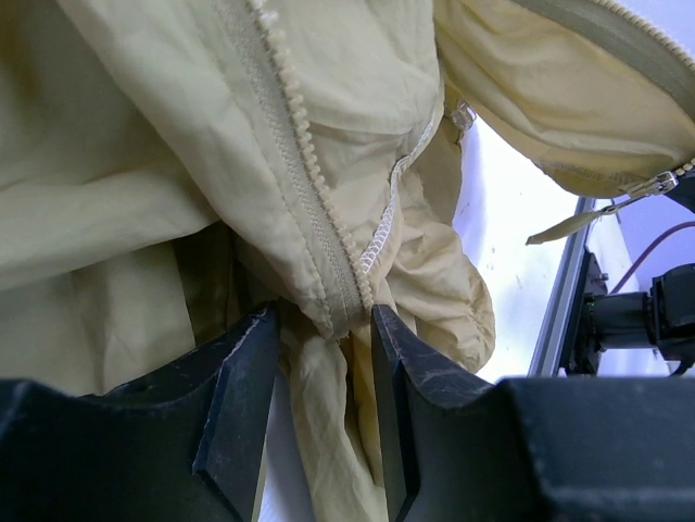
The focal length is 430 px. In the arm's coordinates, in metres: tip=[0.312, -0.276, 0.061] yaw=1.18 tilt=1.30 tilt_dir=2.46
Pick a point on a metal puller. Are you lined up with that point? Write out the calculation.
Metal puller: at (667, 182)
Where the gripper would land if lowered straight down: (323, 313)
Gap right in the picture ≈ 0.143 m
Gap up in the picture ≈ 0.071 m
Picture right, in the arm's axes = (cos(yaw), sin(yaw)) = (cos(1.18), sin(1.18)) = (0.381, 0.925)
Picture up, in the arm's axes = (-sin(yaw), cos(yaw)) = (-0.925, 0.381)
Move = gap right * picture right + gap up * picture up = 0.143 * (0.381, 0.925) + 0.071 * (-0.925, 0.381) = (-0.011, 0.159) m
New position = tip + move = (0.312, -0.276) + (-0.011, 0.159) = (0.301, -0.117) m
Distance to move = sqrt((-0.011)^2 + 0.159^2) = 0.159 m
Lined up (within 0.02 m)? 0.159 >= 0.02, so no
